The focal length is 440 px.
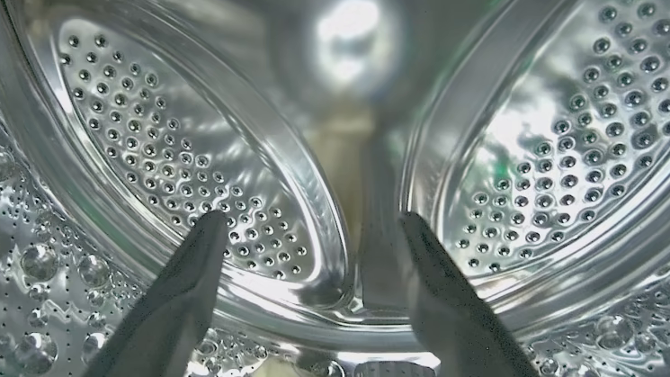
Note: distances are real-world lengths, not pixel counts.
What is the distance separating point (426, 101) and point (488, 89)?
1.69 inches

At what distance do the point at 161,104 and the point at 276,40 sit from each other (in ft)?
0.320

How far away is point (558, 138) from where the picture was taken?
309mm

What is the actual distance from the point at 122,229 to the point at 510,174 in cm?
29.3

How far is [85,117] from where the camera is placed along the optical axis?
0.300 meters

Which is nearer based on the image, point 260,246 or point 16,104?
point 16,104

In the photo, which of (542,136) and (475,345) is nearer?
(475,345)

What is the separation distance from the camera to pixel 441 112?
290mm

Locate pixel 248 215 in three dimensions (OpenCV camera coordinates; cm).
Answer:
(-6.6, 2.1, 34.2)

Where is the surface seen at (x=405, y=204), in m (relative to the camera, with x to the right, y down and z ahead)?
(0.049, 0.011, 0.312)

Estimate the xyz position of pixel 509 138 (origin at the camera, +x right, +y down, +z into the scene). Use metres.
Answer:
(0.122, -0.036, 0.311)

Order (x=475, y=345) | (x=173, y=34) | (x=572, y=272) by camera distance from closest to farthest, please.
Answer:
1. (x=475, y=345)
2. (x=173, y=34)
3. (x=572, y=272)

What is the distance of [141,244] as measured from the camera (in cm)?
34.2

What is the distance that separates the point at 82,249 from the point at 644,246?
1.287ft

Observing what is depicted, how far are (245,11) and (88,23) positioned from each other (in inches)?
4.12

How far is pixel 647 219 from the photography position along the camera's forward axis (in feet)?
1.013

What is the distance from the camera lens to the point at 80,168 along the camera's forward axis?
0.312 m

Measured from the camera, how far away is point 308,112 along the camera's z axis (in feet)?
0.924

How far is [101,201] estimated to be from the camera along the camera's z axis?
0.323m

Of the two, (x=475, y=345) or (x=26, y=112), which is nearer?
(x=475, y=345)

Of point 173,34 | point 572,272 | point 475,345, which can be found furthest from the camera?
point 572,272

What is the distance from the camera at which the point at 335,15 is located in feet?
0.809

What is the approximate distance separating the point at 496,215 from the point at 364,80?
149 millimetres
